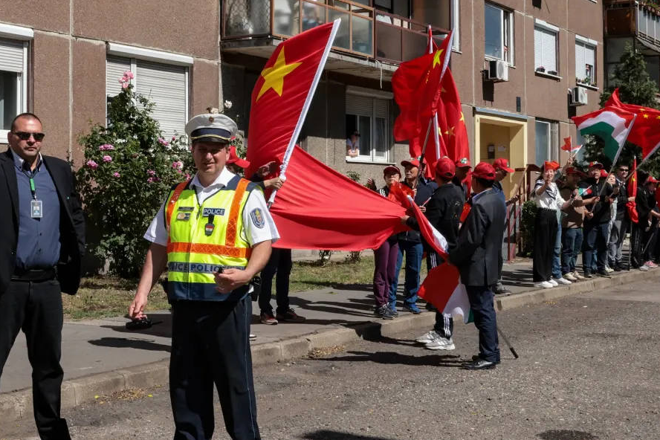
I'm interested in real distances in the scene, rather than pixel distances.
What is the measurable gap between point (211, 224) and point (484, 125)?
22435mm

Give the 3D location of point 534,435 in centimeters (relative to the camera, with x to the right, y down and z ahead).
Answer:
(136, 143, 720)

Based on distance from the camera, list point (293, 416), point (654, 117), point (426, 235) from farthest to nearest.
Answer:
point (654, 117) → point (426, 235) → point (293, 416)

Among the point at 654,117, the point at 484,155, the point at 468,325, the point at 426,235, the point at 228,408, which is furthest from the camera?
the point at 484,155

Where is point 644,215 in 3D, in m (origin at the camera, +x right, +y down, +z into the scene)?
(6.26, -0.09, 21.42)

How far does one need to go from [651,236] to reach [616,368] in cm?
1238

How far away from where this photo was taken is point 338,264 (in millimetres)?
19904

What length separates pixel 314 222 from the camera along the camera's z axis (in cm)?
1032

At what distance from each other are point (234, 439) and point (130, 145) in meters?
9.53

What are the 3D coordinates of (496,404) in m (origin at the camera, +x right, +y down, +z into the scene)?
(1.27, 1.40, 8.23)

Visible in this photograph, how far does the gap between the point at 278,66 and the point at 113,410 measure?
3261 mm

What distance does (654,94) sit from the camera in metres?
33.4

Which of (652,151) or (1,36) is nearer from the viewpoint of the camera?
(1,36)

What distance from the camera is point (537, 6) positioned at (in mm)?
29908

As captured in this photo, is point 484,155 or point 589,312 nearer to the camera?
point 589,312

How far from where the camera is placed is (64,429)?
6.36 m

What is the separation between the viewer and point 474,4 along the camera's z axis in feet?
86.7

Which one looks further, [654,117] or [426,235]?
[654,117]

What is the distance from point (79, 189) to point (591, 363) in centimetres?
822

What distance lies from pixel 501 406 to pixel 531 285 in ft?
29.9

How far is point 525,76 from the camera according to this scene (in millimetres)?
29078

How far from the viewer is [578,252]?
61.6 ft

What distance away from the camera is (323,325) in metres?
11.9
